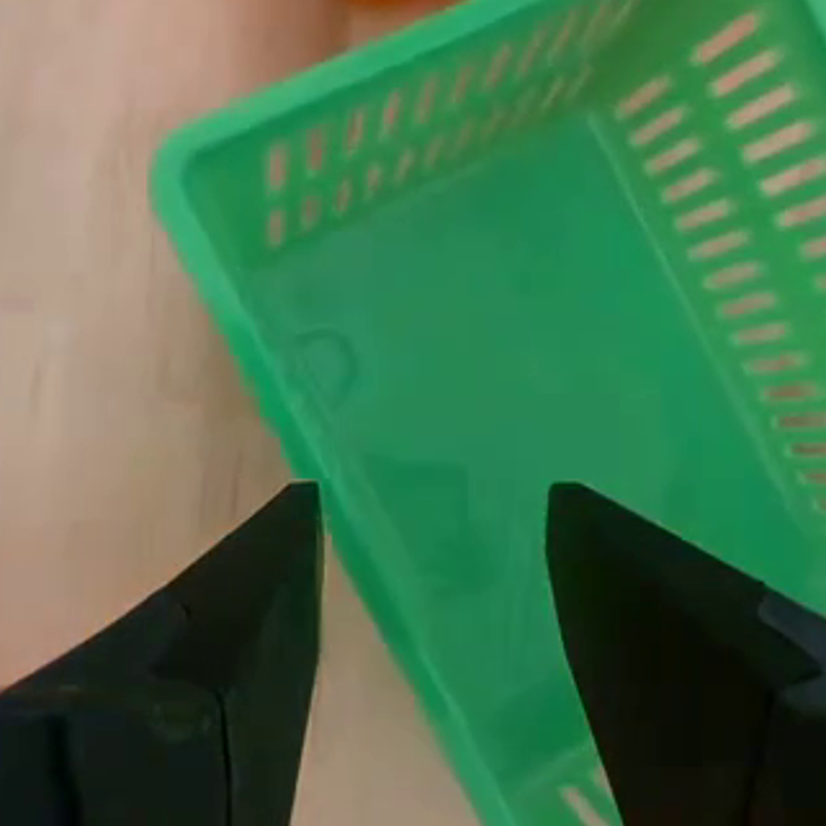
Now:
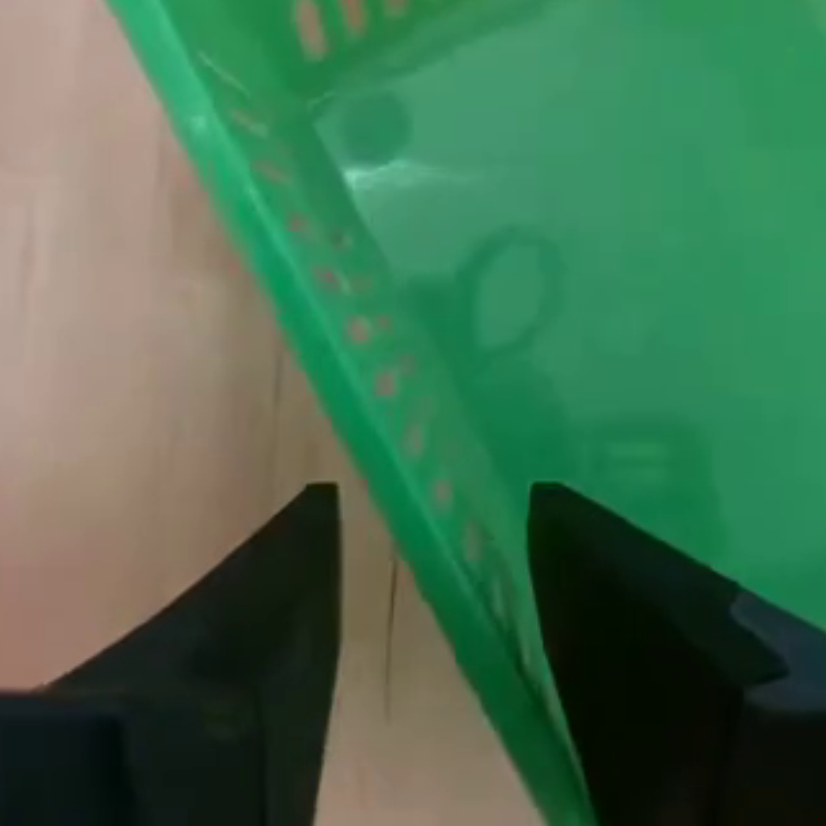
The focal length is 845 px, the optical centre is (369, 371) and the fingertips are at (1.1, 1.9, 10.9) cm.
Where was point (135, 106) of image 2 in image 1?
[127, 268]
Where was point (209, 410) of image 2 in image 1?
[181, 510]
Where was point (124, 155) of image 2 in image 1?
[119, 305]
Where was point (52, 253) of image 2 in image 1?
[59, 382]
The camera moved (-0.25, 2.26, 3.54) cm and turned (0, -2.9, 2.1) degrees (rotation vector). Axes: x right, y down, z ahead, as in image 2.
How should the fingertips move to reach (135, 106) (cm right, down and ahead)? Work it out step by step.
Match in image 1: (127, 268)
Lens distortion: small
With the camera's turn undone = (127, 268) rotated by (0, 2.9, -2.1) degrees = (169, 277)
Disparity in y = 277 - 106 = 171 px
Pixels from centre = 277 - 371 = -94 px
Depth = (focal length * move down - pixels from centre * move ahead) / disparity = (845 * 2.26 - (-94) * 3.54) / 171 = (1909.7 - (-332.76)) / 171 = 2242.46 / 171 = 13.1 cm
Right of the camera = (x - centre x) * depth / focal length = (135 - 369) * 13.1 / 845 = -3.6 cm
Down from the camera = (y - centre y) * depth / focal length = (106 - 371) * 13.1 / 845 = -4.1 cm
From the fingertips = (right, down, depth) - fingertips = (-3.6, -4.1, 13.1) - (1.1, 1.9, 10.9) = (-4.7, -6.0, 2.2) cm
Would closing now pinch that exact spot? no
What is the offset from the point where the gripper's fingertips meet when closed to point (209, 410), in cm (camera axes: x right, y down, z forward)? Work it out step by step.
Match in image 1: (181, 510)
Lens distortion: small
With the camera's turn undone = (181, 510) rotated by (0, 2.9, -2.1) degrees = (231, 515)
Disparity in y = 515 - 410 = 105 px
Pixels from centre = 515 - 371 = 144 px
Depth = (focal length * move down - pixels from centre * move ahead) / disparity = (845 * 2.26 - 144 * 3.54) / 105 = (1909.7 - 509.76) / 105 = 1399.94 / 105 = 13.3 cm
Right of the camera = (x - centre x) * depth / focal length = (209 - 369) * 13.3 / 845 = -2.5 cm
Down from the camera = (y - centre y) * depth / focal length = (410 - 371) * 13.3 / 845 = 0.6 cm
From the fingertips = (right, down, depth) - fingertips = (-2.5, 0.6, 13.3) - (1.1, 1.9, 10.9) = (-3.6, -1.3, 2.4) cm
Would closing now pinch that exact spot? no
